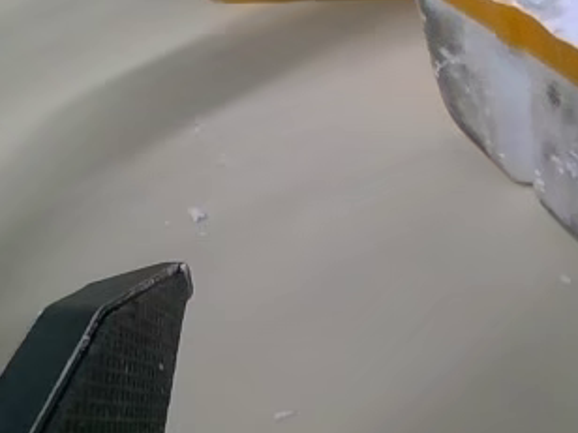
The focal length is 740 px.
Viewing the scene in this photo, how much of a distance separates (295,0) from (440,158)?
21.9 centimetres

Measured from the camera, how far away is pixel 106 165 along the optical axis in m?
0.46

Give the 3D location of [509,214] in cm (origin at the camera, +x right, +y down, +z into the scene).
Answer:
(10.4, -0.1, 34.4)

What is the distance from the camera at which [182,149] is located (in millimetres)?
454

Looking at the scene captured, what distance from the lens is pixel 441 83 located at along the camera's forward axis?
0.36 meters

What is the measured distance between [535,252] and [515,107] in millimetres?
67

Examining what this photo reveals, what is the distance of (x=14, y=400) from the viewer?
0.220 ft

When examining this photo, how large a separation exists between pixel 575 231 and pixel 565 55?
0.09 m

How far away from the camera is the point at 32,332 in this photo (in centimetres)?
7.8

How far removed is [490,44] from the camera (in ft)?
0.95

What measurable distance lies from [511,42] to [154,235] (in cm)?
21.5

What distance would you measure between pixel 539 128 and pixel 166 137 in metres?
0.25

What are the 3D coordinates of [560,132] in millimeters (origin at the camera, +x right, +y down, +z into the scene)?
(103, -32, 275)

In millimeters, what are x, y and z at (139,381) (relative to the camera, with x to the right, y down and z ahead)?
(-16, 18, 82)

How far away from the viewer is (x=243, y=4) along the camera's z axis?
56.5 cm

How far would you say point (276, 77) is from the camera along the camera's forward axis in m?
0.48

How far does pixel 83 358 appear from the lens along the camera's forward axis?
70mm
